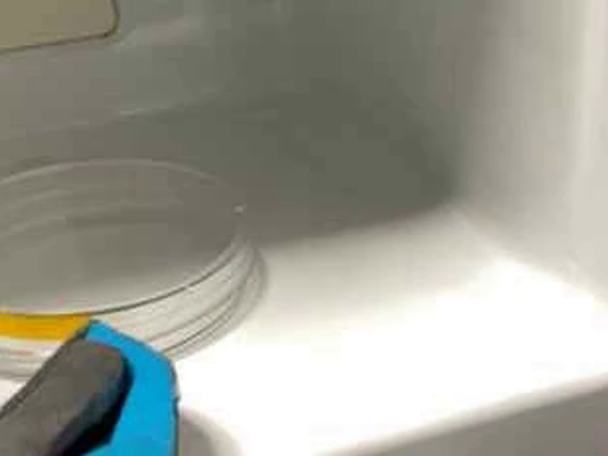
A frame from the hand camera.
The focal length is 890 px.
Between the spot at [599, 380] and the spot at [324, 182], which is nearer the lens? The spot at [599, 380], by the look of it.
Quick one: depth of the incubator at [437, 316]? About 22.0 cm from the camera.
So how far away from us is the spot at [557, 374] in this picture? 19.7 cm or so.
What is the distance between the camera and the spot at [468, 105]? It's about 26.4 cm away.
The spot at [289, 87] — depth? 37.9 cm, roughly.
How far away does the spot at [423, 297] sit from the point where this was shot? The depth is 22.9 cm.
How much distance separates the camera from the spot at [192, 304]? Roughly 22.7 cm from the viewpoint.
